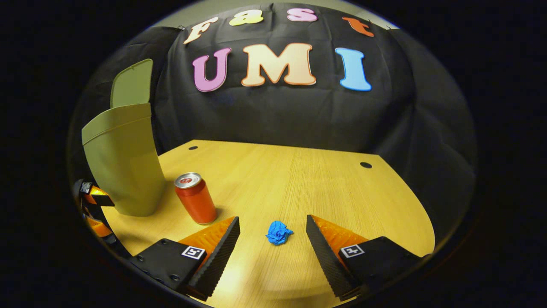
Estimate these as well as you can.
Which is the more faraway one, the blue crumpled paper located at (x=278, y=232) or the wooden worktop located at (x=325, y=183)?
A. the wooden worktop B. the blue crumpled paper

A

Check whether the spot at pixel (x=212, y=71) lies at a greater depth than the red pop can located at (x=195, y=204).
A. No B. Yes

B

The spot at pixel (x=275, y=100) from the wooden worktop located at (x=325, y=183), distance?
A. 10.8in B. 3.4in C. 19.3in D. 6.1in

C

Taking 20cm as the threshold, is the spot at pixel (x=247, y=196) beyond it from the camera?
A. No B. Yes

B

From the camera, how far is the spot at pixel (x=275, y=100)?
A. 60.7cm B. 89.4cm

A

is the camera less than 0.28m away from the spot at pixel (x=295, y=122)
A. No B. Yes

A

